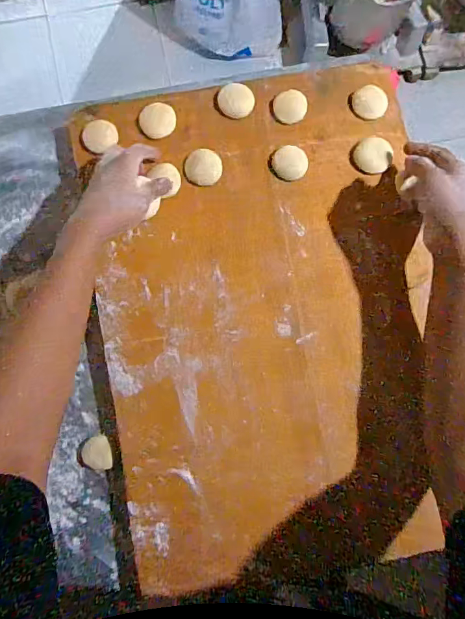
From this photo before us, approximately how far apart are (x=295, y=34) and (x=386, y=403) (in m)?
1.481

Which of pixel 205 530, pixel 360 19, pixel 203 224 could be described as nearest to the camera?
pixel 205 530

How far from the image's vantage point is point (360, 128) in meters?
0.551

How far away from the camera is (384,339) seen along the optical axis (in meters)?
0.508

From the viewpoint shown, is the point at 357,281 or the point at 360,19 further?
the point at 360,19

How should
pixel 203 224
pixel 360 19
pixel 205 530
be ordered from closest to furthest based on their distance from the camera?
1. pixel 205 530
2. pixel 203 224
3. pixel 360 19

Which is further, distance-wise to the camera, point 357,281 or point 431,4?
point 431,4

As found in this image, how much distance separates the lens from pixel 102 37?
1.630 m

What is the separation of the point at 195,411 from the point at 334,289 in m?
0.223

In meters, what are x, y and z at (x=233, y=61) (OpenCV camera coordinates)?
(0.004, -0.901, 1.572)

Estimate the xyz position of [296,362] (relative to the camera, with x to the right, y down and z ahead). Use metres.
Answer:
(0.077, 0.064, 0.520)

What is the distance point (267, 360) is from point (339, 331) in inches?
3.70

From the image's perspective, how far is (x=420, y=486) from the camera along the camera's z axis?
0.459 m

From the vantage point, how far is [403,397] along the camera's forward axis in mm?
487

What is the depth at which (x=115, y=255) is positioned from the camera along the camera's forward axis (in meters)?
0.531

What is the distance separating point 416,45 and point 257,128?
4.297 feet

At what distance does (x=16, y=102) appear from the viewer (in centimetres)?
156.4

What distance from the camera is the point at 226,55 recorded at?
1.540 metres

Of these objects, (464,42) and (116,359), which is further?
(464,42)

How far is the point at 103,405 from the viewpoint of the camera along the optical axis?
0.538m

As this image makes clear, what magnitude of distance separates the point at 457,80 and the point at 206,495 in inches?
71.75

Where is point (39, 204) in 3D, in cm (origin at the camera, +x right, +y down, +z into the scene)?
(-26.0, -14.2, 58.3)

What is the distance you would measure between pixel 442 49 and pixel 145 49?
109.9cm
